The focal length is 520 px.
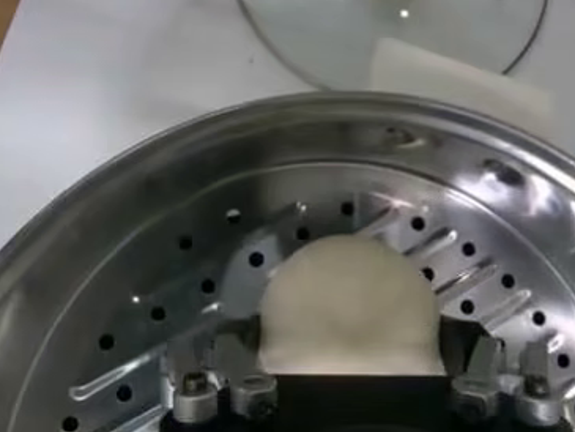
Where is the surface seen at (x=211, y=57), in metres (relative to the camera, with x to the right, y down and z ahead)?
(-0.059, -0.126, 0.418)

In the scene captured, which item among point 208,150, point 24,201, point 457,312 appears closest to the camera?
point 208,150

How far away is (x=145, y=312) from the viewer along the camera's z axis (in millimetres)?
244

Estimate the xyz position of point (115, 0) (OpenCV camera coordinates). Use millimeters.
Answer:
(-136, -171, 422)

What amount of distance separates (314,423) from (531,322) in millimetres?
140

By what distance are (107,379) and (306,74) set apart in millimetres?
274

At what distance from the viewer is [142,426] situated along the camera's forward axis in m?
0.238

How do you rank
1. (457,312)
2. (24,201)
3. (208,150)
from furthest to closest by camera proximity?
(24,201), (457,312), (208,150)

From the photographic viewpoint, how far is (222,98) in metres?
0.412

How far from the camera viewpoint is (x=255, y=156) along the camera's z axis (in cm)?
22.2

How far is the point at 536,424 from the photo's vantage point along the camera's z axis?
14.3 cm

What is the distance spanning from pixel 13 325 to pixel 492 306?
0.643 ft

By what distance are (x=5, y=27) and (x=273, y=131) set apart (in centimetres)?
114.9

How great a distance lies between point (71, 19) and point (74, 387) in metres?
0.308

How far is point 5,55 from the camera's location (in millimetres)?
411

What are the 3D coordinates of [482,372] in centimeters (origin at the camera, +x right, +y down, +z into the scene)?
(6.0, 4.8, 15.7)

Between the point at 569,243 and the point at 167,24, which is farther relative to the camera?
the point at 167,24

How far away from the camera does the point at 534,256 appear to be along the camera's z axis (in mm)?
226

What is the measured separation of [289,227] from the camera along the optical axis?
0.784 feet

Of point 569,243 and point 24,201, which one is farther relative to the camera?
point 24,201

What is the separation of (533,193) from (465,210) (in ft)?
0.103

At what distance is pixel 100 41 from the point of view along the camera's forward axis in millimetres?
416

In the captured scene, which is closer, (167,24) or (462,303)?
(462,303)
